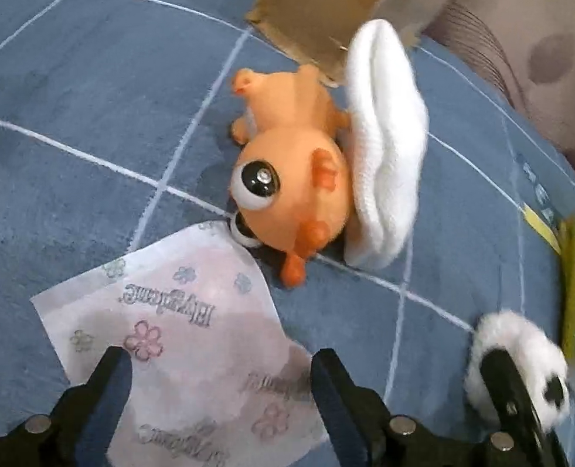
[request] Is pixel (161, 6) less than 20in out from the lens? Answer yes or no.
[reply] Yes
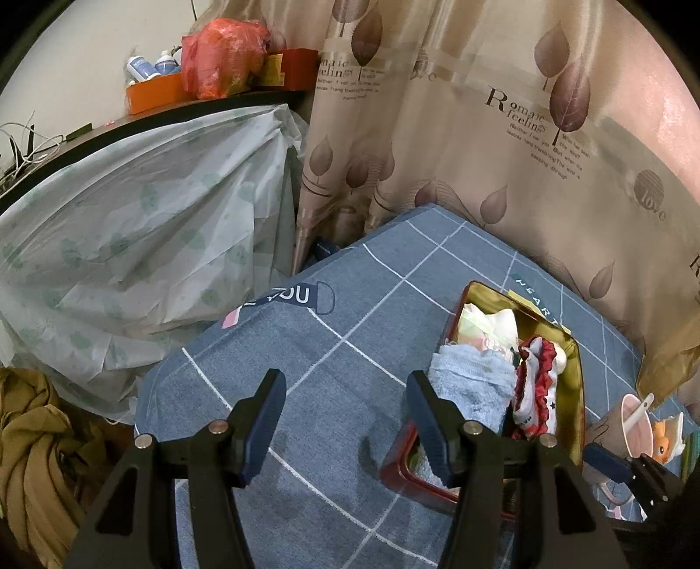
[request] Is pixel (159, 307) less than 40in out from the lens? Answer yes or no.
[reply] Yes
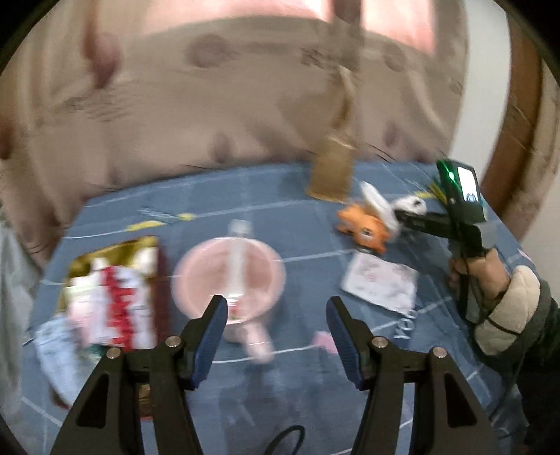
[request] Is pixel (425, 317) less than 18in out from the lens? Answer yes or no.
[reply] Yes
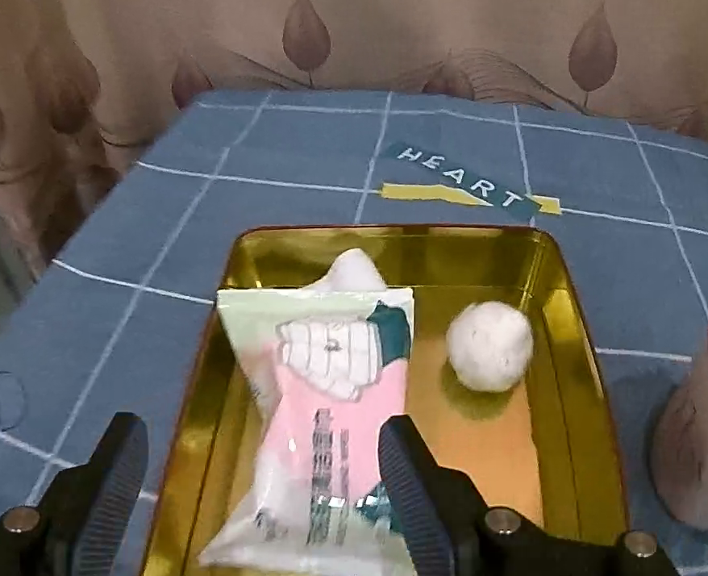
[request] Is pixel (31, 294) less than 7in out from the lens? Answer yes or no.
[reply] No
